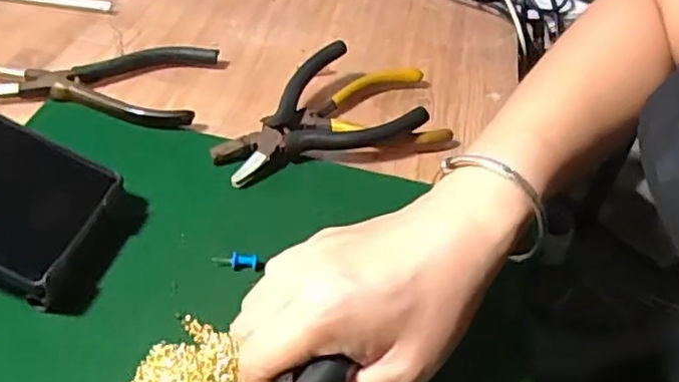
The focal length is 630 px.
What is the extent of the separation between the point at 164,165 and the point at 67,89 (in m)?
0.091

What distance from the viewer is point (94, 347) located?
294mm

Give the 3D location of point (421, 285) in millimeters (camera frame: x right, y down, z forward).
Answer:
(32, 35, 250)

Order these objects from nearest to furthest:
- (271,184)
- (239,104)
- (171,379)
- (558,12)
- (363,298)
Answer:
(363,298) < (171,379) < (271,184) < (239,104) < (558,12)

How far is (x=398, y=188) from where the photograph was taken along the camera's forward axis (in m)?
0.382

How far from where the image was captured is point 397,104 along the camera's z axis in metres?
0.446

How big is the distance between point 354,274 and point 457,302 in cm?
4.2

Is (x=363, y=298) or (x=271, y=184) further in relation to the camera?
(x=271, y=184)

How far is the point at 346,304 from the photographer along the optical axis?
0.242 meters

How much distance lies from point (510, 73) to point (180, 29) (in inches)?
10.11

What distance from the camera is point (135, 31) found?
0.470 m

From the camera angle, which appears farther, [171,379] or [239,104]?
[239,104]

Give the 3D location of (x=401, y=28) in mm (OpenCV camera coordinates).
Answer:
(52, -136, 513)

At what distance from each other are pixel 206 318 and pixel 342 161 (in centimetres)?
13.2

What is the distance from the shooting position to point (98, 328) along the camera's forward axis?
0.300 meters

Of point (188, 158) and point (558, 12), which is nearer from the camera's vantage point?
point (188, 158)

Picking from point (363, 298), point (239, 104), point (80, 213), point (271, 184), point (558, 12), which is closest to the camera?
point (363, 298)

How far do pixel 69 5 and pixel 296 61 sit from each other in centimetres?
18.6

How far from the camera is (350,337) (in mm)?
245

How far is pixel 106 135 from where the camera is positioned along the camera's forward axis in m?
0.387

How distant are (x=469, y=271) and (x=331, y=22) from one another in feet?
1.009

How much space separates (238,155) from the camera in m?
0.383

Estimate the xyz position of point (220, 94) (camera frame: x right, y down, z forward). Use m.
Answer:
(-0.081, -0.066, 0.426)
